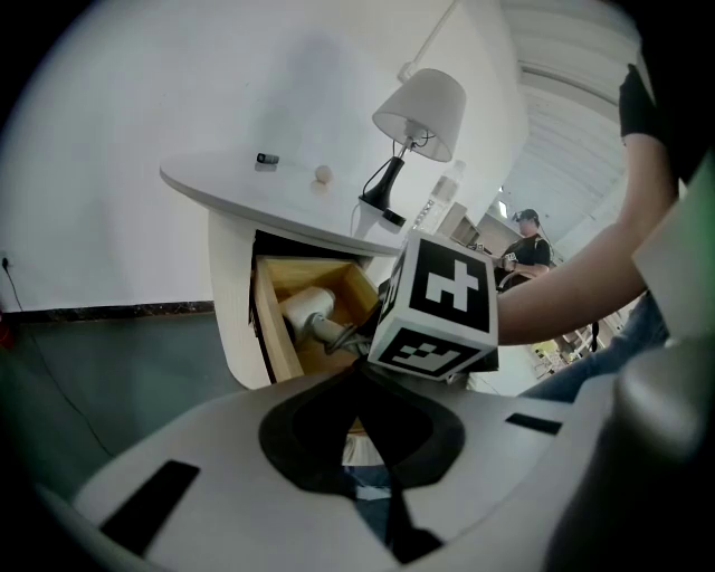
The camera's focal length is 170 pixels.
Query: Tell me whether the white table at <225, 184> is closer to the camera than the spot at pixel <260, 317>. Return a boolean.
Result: true
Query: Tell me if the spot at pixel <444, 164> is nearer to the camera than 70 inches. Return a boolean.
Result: true
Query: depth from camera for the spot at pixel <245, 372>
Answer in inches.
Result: I'd estimate 18.3 inches.
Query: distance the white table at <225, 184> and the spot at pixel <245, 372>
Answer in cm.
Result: 57.3 centimeters or so.
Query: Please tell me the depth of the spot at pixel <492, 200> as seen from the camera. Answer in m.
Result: 1.684 meters.
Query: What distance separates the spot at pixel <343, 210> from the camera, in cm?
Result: Maybe 21.9 centimeters.
